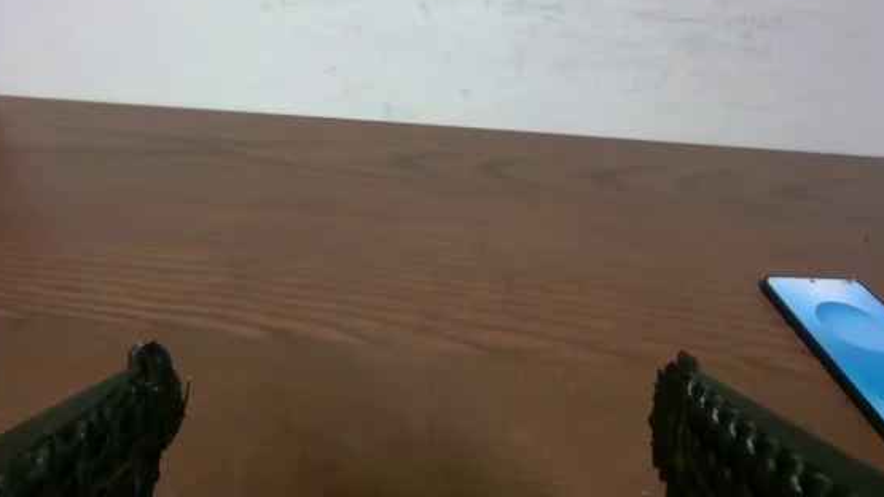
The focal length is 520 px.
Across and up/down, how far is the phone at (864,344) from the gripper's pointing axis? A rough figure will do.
29 centimetres to the right / 15 centimetres down.
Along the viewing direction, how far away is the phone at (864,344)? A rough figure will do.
Approx. 33 centimetres.
